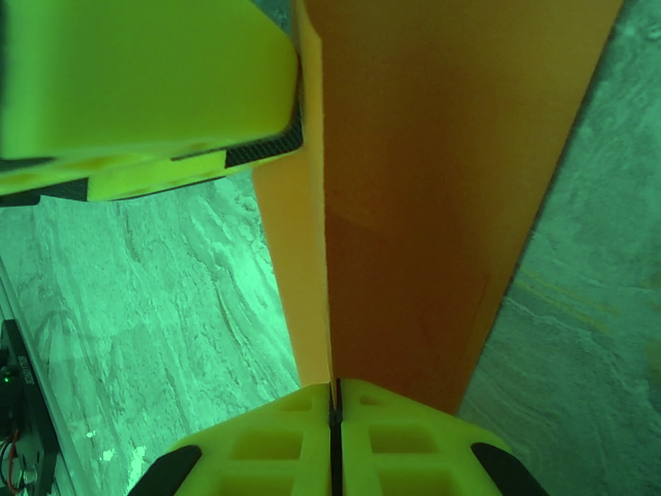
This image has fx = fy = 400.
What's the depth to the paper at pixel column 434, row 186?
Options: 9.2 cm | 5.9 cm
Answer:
9.2 cm
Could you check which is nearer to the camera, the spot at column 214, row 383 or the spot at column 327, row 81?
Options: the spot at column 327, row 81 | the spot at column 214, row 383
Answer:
the spot at column 327, row 81
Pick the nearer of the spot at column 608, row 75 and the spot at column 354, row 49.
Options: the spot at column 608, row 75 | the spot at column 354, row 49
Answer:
the spot at column 608, row 75
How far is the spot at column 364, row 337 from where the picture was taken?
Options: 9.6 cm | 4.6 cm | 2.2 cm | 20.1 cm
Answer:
9.6 cm
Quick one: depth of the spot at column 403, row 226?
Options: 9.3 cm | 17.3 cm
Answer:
9.3 cm
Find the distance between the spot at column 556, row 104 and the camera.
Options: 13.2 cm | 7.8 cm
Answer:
7.8 cm
